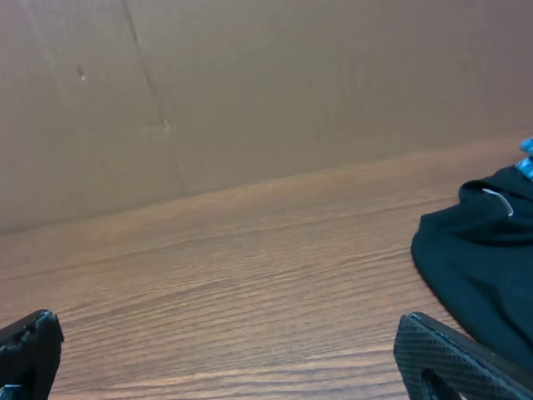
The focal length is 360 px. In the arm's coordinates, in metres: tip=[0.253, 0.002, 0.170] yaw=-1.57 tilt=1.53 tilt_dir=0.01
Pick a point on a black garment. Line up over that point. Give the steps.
Black garment: pixel (501, 262)
Spot straight below the gripper: below the picture
Error right in the picture ≈ 0.211 m
Error up in the picture ≈ 0.191 m
Picture right, in the arm's axes = (cos(yaw), sin(yaw)) = (cos(-1.57), sin(-1.57)) = (0.001, -1.000)
Picture up, in the arm's axes = (-sin(yaw), cos(yaw)) = (1.000, 0.001)
Move = error right · picture right + error up · picture up = 0.211 · (0.001, -1.000) + 0.191 · (1.000, 0.001) = (0.191, -0.211) m
Target = tip + move = (0.253, 0.002) + (0.191, -0.211) = (0.444, -0.209) m
Length of the move = √(0.191² + (-0.211)²) = 0.285 m
Lined up before the move (within 0.02 m)? 0.285 ≥ 0.02, so no
